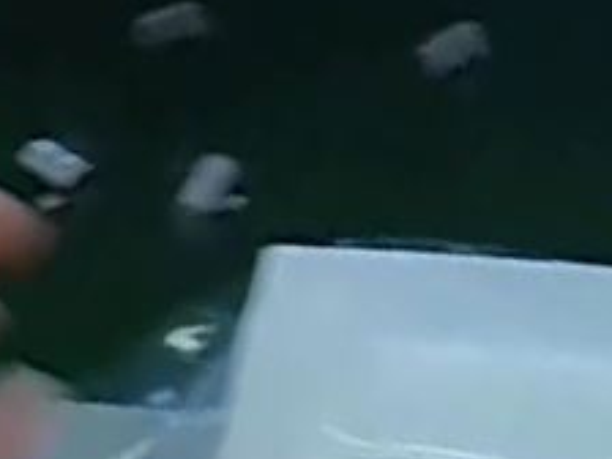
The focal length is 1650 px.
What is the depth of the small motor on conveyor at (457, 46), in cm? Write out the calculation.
Edge pixels: (419, 66), (487, 32)
Physical size ≈ 2.6 cm
Size in pixels = √((487 − 419)² + (66 − 32)²) = 76 px
Distance from the camera = focal length × physical size ÷ size in pixels = 1650 × 2.6 ÷ 76 = 56.4 cm
